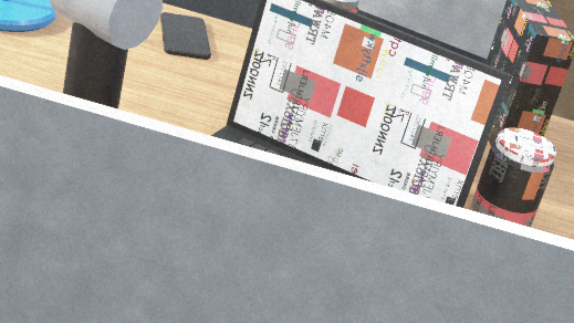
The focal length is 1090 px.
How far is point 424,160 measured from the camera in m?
1.355

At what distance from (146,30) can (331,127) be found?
0.900ft

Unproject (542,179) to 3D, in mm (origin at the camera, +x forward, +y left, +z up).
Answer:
(1360, -321, -23)

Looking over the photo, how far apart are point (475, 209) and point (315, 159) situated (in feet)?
0.710

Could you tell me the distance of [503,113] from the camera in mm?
1577

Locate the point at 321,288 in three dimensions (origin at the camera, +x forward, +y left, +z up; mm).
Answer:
(1094, -34, -126)

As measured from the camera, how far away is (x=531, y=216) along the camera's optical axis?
139.0cm

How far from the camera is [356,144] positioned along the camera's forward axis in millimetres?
1387

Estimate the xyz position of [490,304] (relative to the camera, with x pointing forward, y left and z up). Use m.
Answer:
(1.067, -0.200, -0.141)

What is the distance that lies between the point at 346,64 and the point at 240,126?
0.176m

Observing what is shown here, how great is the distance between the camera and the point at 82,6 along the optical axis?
4.015 feet

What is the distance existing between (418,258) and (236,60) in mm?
697

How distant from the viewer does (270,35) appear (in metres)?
1.400

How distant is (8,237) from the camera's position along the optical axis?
3.722 ft

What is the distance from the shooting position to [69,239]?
1.122 metres

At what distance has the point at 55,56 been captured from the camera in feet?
5.080

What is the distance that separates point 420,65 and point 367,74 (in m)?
0.071
